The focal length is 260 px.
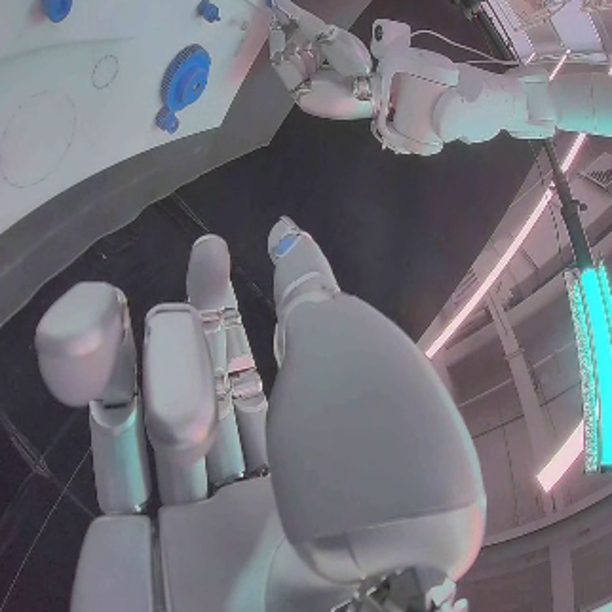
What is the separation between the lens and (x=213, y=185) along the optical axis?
101.4 cm

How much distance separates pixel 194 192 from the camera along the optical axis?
100.9 cm

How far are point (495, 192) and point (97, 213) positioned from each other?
1.642m

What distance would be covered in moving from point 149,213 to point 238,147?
525 mm

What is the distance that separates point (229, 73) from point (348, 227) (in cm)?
91.9

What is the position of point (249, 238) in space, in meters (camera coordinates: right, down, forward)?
(-0.250, -0.245, 1.124)

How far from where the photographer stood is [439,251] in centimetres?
124.8

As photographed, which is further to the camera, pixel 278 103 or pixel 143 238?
pixel 143 238

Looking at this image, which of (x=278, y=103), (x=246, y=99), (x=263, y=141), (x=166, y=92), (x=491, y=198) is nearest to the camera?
(x=166, y=92)

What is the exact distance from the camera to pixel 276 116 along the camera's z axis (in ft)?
2.124

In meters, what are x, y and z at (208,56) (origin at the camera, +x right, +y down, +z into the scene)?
(-0.096, -0.206, 0.204)

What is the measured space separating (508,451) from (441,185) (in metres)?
2.342

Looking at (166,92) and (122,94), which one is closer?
(122,94)

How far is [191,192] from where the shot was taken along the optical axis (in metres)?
1.004

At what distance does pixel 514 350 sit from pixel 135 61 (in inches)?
112.52

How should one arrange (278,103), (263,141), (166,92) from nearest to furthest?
(166,92) → (278,103) → (263,141)

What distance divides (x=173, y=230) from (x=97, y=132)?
2.868 ft

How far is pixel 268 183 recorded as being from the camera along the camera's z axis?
1.048m

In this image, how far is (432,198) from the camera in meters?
1.142

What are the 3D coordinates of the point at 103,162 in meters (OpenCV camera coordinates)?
(-0.197, -0.117, 0.191)

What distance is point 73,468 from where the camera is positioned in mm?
449

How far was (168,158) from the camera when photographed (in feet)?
1.040

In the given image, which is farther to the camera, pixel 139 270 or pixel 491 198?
pixel 491 198
